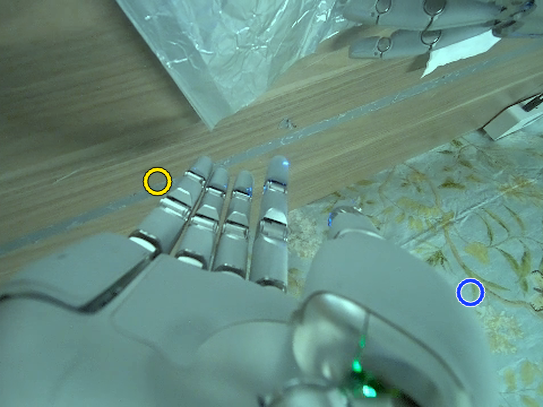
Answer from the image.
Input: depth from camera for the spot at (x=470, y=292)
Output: Approximately 0.467 m.
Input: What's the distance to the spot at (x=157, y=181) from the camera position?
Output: Approximately 0.266 m.
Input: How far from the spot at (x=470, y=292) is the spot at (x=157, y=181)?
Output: Approximately 0.537 m.
